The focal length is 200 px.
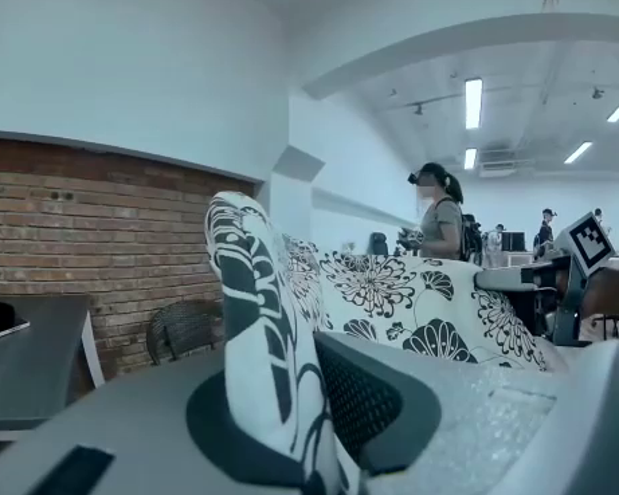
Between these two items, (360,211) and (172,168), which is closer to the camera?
(172,168)

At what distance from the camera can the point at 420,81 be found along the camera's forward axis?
2025mm

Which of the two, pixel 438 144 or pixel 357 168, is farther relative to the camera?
pixel 438 144

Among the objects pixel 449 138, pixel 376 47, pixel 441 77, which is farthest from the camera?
pixel 449 138

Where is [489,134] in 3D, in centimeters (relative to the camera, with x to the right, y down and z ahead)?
(355.1, -213.4, 286.1)

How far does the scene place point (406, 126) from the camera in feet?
10.122

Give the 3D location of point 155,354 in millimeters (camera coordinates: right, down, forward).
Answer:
(-668, 483, 718)

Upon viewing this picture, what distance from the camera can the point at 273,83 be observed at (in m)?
1.311

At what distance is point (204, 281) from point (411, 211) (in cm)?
450.7

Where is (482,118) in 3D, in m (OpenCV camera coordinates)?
(3.026, -2.167, 2.485)

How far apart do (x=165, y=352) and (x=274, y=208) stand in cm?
112.6

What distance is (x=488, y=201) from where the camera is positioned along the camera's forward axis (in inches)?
158.06

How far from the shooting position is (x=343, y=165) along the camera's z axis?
2074 millimetres

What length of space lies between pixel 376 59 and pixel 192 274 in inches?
70.35

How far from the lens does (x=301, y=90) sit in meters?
1.265

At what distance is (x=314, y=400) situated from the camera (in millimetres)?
93

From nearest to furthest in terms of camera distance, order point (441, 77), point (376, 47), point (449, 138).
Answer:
1. point (376, 47)
2. point (441, 77)
3. point (449, 138)

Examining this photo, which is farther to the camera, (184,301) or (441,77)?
(441,77)

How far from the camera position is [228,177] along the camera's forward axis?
1274 mm

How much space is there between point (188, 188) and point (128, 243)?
46.1 centimetres

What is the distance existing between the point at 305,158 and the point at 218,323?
4.228 feet

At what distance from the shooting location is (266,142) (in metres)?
1.302

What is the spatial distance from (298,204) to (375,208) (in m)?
1.628
